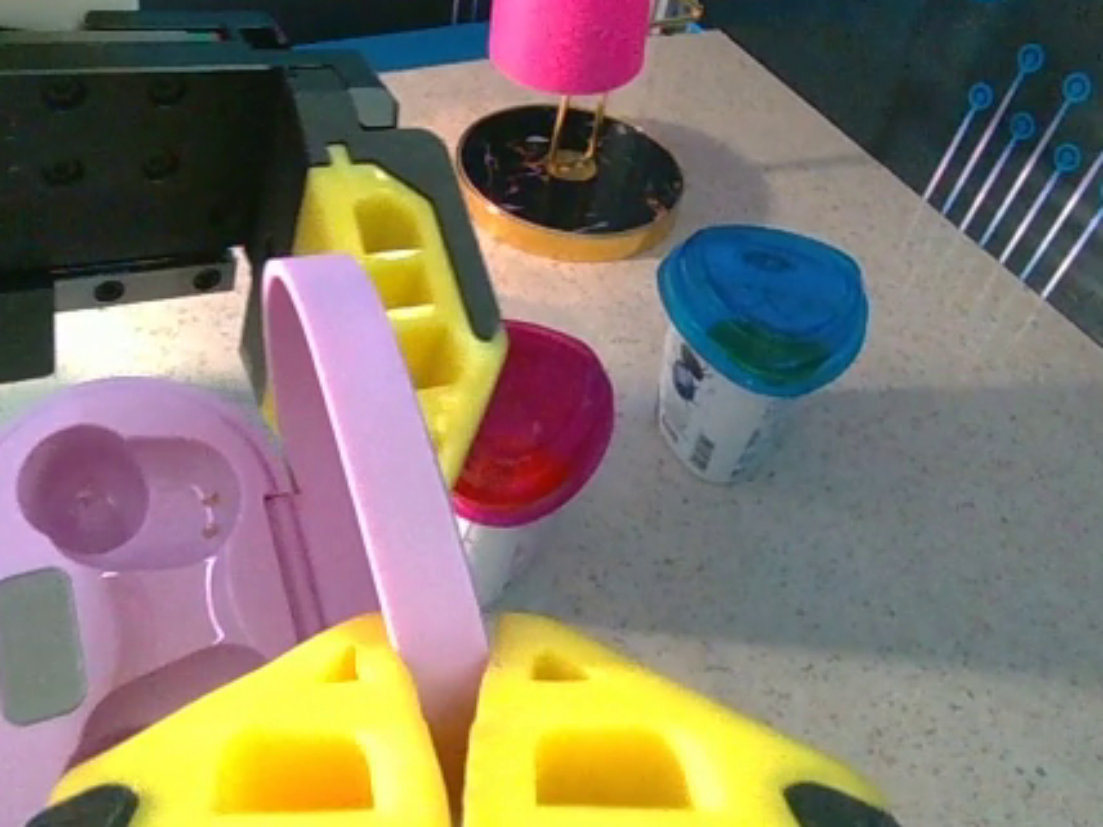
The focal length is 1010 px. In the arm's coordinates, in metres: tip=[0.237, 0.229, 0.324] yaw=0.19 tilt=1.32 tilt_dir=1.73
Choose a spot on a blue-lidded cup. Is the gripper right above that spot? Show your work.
Blue-lidded cup: at (766, 305)
Going straight down, the gripper lands at: (456, 676)
Error right in the picture ≈ 0.172 m
Error up in the picture ≈ 0.305 m
Picture right, in the arm's axes = (cos(yaw), sin(yaw)) = (cos(0.19), sin(0.19)) = (0.982, 0.189)
Picture up, in the arm's axes = (-sin(yaw), cos(yaw)) = (-0.189, 0.982)
Move = error right * picture right + error up * picture up = 0.172 * (0.982, 0.189) + 0.305 * (-0.189, 0.982) = (0.111, 0.332) m
Goal = tip + move = (0.237, 0.229) + (0.111, 0.332) = (0.348, 0.561) m
Distance to move = sqrt(0.111^2 + 0.332^2) = 0.350 m
Lined up (within 0.02 m)? 0.350 >= 0.02, so no
